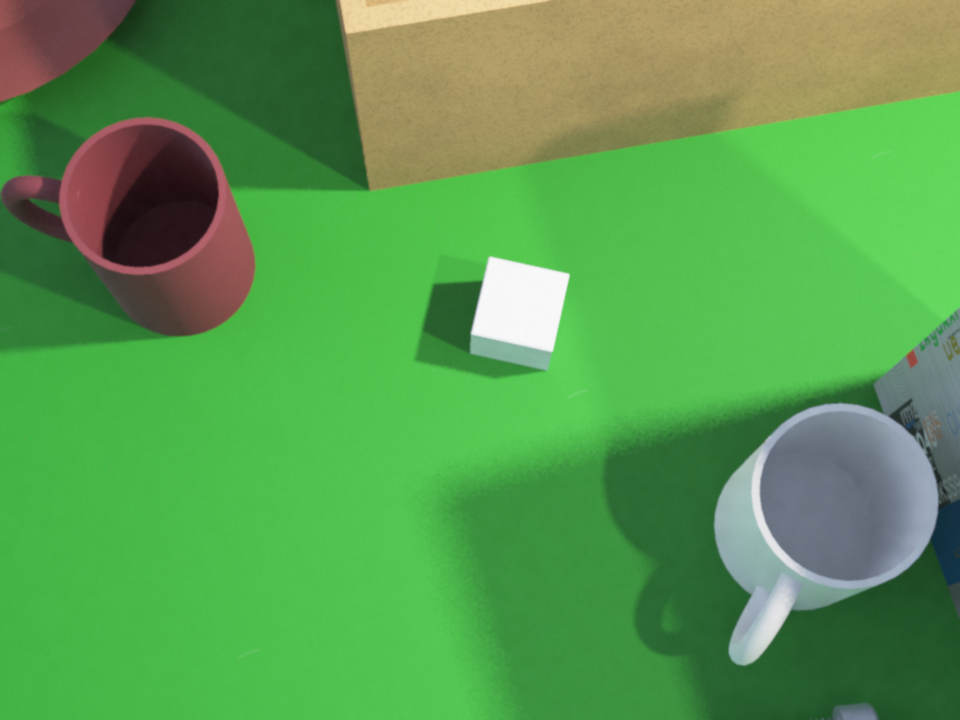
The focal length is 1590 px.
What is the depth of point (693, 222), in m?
0.76
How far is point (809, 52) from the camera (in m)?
0.69
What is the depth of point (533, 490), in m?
0.72
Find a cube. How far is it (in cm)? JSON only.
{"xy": [518, 313], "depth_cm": 70.7}
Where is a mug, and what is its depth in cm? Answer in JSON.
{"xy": [822, 515], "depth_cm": 72.0}
